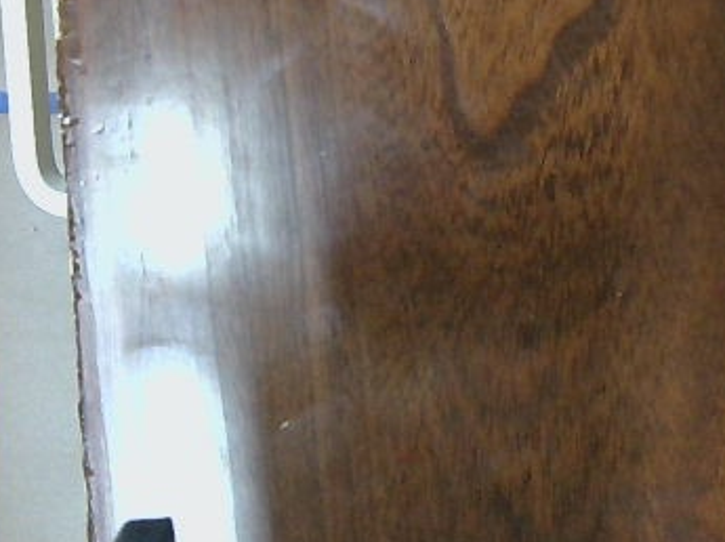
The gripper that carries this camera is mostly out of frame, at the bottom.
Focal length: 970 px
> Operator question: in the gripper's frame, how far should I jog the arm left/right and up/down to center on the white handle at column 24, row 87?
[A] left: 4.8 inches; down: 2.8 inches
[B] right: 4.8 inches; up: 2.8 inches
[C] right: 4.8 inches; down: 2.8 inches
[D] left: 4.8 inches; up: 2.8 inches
D
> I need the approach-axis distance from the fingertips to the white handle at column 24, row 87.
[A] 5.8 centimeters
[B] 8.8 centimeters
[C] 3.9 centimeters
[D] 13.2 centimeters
D
